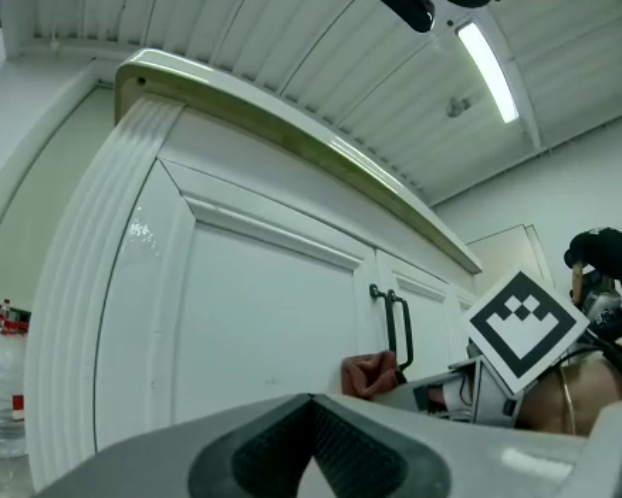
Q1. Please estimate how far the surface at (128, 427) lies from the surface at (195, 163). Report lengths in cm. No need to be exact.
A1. 22 cm

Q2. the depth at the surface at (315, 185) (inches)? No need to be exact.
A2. 11 in

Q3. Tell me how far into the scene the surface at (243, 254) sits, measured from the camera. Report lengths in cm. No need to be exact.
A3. 19 cm

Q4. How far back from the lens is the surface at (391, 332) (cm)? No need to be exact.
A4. 23 cm

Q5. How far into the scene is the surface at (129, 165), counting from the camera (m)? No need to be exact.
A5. 0.15 m

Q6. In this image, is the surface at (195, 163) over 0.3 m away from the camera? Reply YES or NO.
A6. NO

